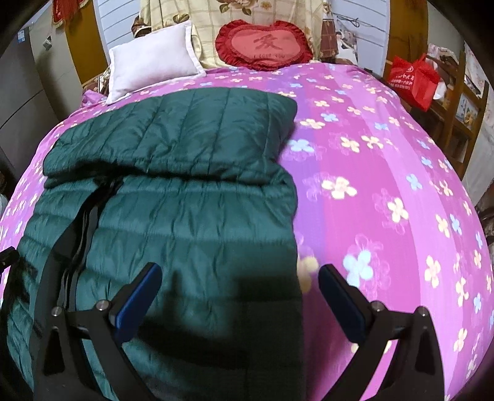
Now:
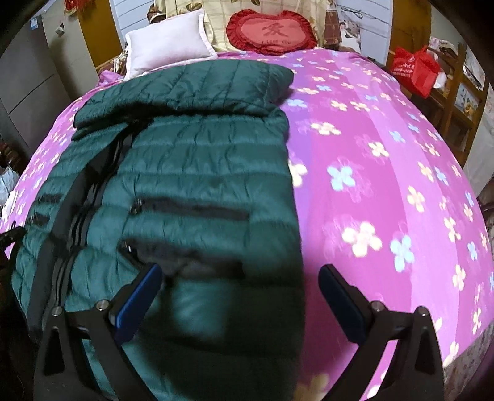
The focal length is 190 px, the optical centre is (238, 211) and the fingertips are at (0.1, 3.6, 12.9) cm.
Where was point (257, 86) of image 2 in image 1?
[254, 136]
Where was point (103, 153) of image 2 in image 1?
[69, 231]
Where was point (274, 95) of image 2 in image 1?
[276, 143]
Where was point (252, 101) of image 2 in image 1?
[247, 165]
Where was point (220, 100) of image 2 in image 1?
[204, 163]
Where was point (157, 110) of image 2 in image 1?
[126, 168]
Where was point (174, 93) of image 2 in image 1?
[144, 148]
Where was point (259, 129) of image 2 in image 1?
[258, 208]
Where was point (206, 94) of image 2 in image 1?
[184, 152]
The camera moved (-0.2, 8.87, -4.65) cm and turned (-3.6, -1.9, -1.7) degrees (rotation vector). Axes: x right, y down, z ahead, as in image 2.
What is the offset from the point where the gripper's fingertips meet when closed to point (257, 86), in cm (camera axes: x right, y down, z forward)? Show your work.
Match in image 1: (254, 136)
Lens distortion: too large to triangulate
Depth ≈ 22.5 cm
Right of the camera ≈ 2.7 cm
Down from the camera ≈ -17.6 cm
Offset = (right, down, depth) - fingertips = (2.7, -17.6, 22.5) - (0.1, 3.6, 12.9) = (2.6, -21.2, 9.6) cm
Is that point where the fingertips would close? no
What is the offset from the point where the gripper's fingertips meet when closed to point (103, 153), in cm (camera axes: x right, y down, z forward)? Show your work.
Match in image 1: (69, 231)
Lens distortion: too large to triangulate
Depth ≈ 20.0 cm
Right of the camera ≈ -18.3 cm
Down from the camera ≈ -7.8 cm
Offset = (right, down, depth) - fingertips = (-18.3, -7.8, 20.0) - (0.1, 3.6, 12.9) = (-18.4, -11.4, 7.1) cm
Is that point where the fingertips would close? no
